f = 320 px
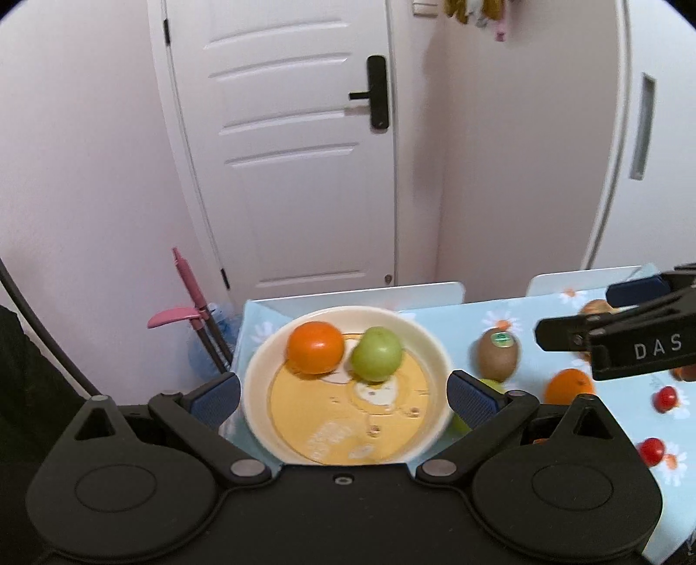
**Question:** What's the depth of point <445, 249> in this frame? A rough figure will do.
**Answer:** 127 centimeters

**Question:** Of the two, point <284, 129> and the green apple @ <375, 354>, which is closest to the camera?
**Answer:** the green apple @ <375, 354>

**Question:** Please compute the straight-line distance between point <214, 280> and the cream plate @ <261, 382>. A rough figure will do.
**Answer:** 118 centimeters

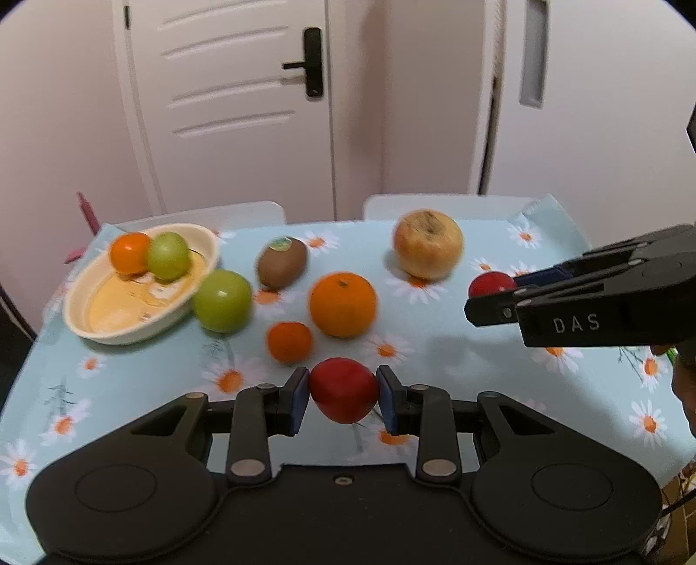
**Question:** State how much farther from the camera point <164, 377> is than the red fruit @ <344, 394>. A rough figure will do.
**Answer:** 11 centimeters

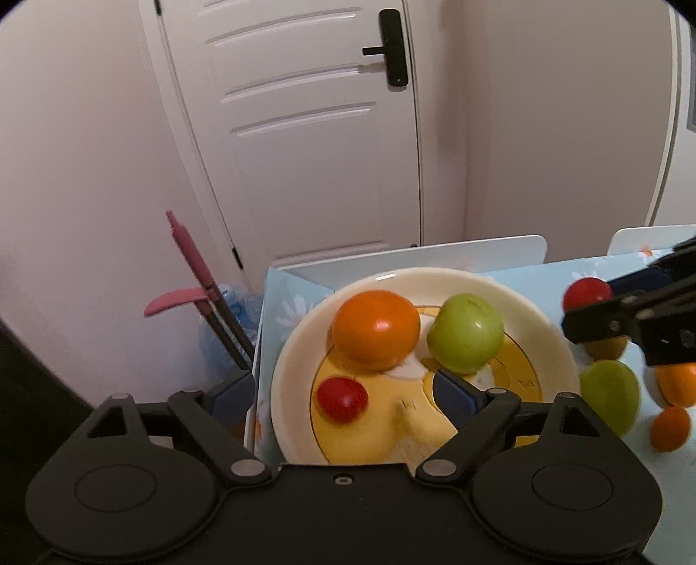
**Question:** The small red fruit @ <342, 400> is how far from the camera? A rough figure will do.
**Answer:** 19 centimeters

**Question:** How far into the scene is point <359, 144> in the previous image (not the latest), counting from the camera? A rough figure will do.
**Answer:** 115 centimeters

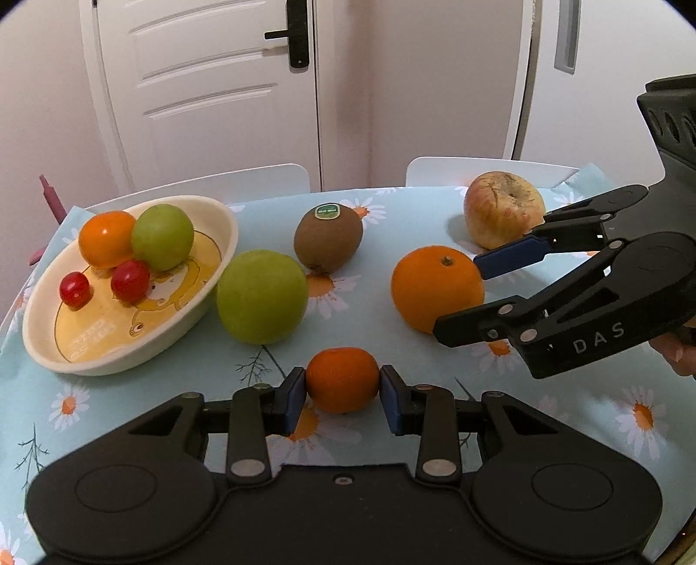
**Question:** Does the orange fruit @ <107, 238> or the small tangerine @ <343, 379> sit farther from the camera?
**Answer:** the orange fruit

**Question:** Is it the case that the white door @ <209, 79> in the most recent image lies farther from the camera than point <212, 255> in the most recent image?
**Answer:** yes

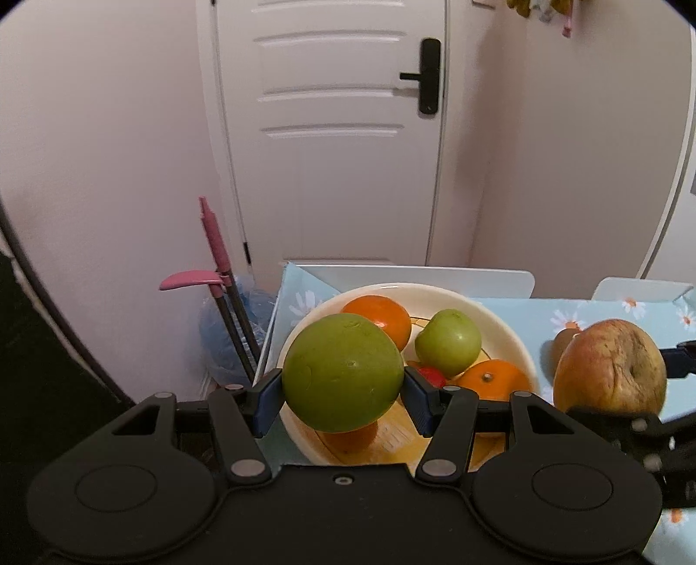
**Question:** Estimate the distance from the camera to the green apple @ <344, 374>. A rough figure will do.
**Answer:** 12 centimeters

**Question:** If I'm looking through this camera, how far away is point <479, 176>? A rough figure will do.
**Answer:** 107 centimeters

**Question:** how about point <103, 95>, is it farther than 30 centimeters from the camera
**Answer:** yes

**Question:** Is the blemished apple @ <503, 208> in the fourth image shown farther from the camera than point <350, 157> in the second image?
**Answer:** no

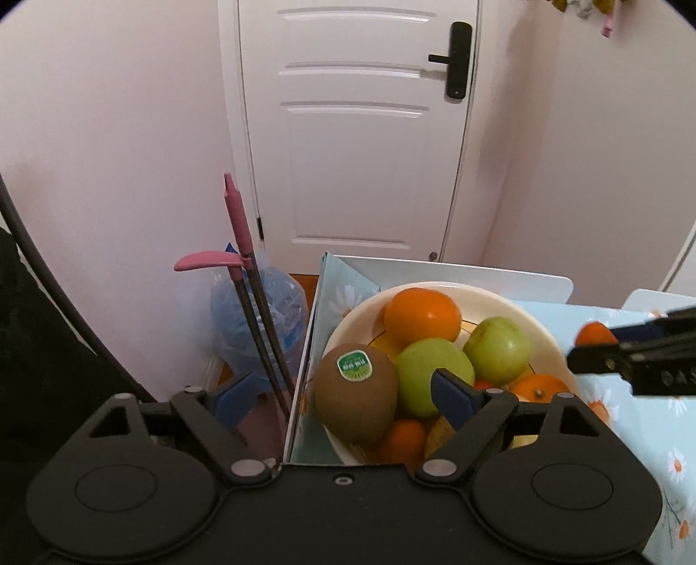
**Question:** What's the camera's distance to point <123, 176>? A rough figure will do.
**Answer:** 52 centimeters

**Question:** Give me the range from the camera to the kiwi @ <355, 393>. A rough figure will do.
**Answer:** 17 centimeters

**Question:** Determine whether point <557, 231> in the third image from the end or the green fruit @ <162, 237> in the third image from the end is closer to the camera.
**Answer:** point <557, 231> in the third image from the end

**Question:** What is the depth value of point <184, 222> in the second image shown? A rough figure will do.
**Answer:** 39 centimeters

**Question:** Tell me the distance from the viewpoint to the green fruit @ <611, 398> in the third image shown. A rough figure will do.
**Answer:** 14 centimeters

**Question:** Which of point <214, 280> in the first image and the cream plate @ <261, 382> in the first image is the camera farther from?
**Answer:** point <214, 280> in the first image

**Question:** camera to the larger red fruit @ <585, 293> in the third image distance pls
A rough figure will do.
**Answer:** 14 centimeters

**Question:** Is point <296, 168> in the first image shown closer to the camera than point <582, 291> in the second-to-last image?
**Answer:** no

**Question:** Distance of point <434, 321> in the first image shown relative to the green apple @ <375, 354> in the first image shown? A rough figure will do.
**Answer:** 12 centimeters

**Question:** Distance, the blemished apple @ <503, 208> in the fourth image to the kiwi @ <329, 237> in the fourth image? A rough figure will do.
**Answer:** 13 centimeters

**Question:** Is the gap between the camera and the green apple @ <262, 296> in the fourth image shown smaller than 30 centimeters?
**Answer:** yes

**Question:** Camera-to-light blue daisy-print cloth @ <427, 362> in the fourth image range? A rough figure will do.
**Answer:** 18 centimeters

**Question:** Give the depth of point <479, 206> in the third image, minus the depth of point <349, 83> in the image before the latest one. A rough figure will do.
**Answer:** 18 centimeters

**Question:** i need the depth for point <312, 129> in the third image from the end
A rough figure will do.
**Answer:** 104 centimeters

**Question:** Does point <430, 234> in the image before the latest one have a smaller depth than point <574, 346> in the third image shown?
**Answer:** no

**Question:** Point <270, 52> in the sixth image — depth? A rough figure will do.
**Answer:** 80 centimeters

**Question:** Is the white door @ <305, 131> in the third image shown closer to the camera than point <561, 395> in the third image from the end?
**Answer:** no

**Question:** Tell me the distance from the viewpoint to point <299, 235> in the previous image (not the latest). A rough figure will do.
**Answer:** 128 centimeters

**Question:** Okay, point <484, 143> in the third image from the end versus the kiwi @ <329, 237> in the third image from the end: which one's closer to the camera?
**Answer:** the kiwi @ <329, 237> in the third image from the end

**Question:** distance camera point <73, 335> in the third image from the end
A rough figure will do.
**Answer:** 18 centimeters

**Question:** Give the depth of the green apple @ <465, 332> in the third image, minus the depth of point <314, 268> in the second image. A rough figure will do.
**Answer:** -16 centimeters

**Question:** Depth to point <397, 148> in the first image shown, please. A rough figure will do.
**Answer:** 108 centimeters

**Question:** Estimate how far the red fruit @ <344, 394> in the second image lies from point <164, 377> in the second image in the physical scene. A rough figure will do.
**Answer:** 19 centimeters

